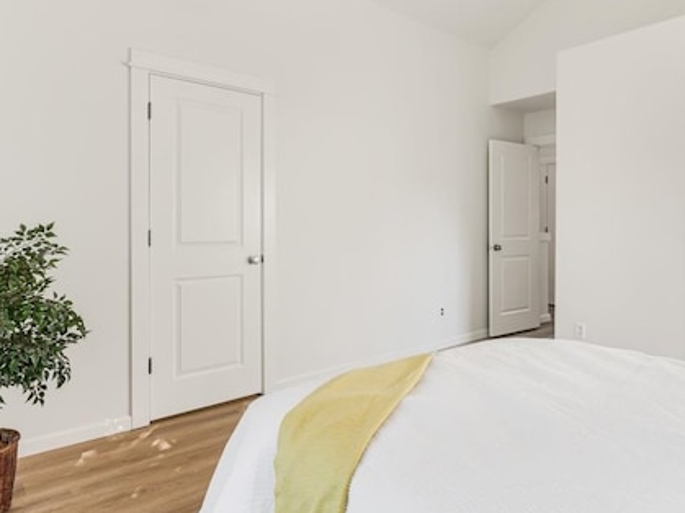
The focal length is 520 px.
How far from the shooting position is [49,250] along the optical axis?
2321mm

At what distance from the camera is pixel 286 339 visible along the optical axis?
376 centimetres

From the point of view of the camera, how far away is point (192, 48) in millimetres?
3228

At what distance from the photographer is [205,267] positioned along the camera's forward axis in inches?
132

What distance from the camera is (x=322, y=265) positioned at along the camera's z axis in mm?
3930

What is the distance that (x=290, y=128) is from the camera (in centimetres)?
371

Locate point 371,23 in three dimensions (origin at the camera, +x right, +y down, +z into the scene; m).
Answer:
(0.25, -1.88, 4.12)

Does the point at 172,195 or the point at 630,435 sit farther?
the point at 172,195

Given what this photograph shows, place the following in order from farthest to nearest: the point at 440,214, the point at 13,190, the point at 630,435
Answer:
the point at 440,214
the point at 13,190
the point at 630,435

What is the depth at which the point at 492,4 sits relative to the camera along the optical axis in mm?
4407

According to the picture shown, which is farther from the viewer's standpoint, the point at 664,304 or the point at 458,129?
the point at 458,129

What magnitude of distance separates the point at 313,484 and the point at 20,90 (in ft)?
8.37

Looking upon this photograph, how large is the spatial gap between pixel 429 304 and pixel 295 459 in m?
3.51

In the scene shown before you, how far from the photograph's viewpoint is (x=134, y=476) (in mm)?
2509

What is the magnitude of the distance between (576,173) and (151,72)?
293cm

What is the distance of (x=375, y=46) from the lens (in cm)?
416

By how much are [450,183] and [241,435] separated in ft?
12.1

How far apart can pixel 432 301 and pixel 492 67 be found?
2417 millimetres

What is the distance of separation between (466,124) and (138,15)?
3.00 m

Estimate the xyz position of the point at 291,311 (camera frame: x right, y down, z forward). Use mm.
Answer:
(-347, 386, 3779)

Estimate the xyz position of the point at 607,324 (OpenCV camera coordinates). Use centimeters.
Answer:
(187, 48, 353)

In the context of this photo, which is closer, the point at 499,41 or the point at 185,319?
the point at 185,319

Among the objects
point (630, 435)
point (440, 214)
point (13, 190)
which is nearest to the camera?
point (630, 435)
